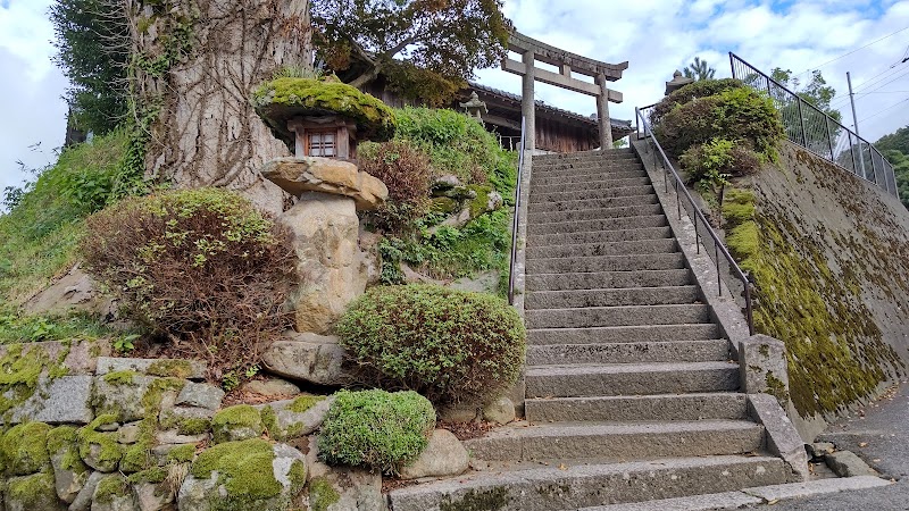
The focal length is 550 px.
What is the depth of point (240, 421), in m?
3.396
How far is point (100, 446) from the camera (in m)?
3.260
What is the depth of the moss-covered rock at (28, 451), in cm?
337.3
